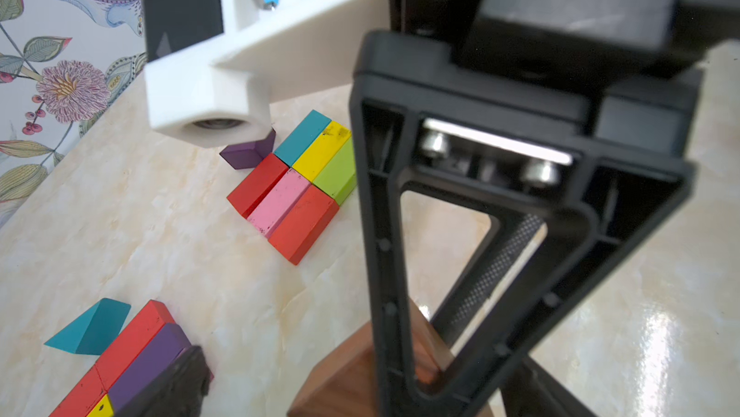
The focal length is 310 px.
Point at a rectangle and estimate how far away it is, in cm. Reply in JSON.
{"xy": [290, 188], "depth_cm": 28.4}
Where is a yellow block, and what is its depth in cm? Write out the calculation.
Pixel: (333, 138)
Opposite edges: (301, 174), (343, 126)
Span in pixels = sqrt((343 - 301)^2 + (174 - 126)^2) = 64 px
Real span ≈ 5.9 cm
Depth = focal length * real span / span in pixels = 310 * 5.9 / 64 = 28.6 cm
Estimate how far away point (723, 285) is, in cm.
18.0
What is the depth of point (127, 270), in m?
0.313
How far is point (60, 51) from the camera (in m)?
0.445
